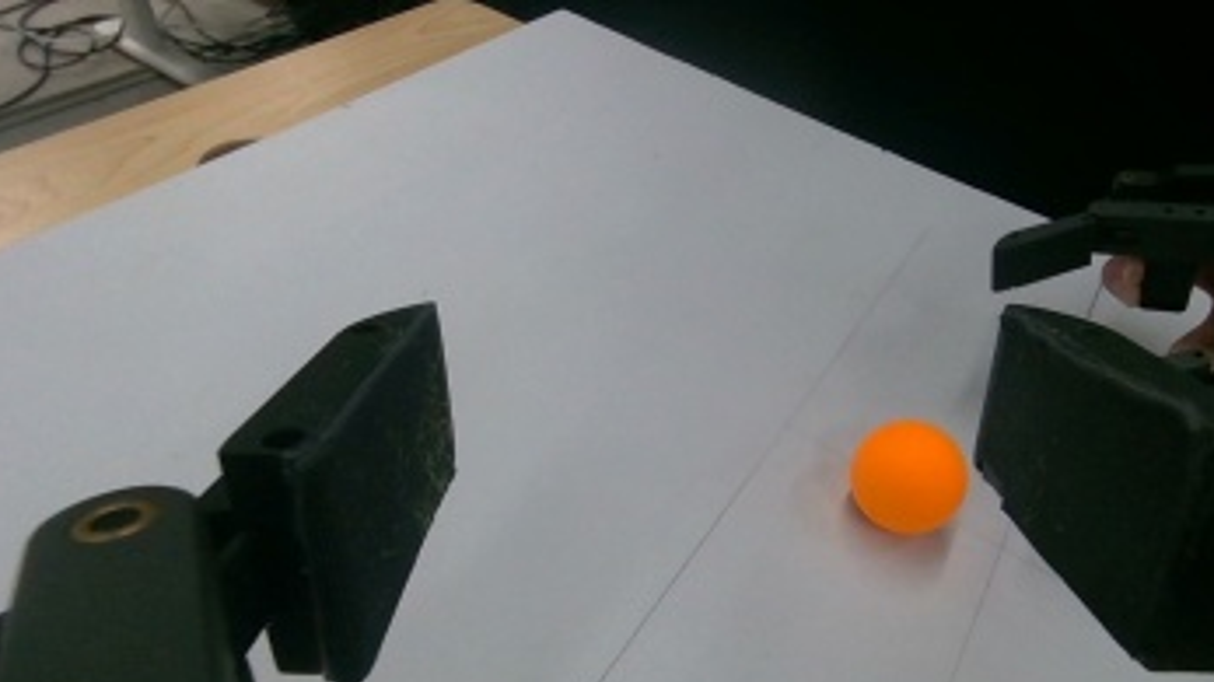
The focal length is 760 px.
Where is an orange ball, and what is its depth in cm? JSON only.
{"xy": [907, 473], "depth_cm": 25.5}
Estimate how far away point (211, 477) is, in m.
0.249
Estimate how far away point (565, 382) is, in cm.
30.3
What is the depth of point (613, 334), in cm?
32.6
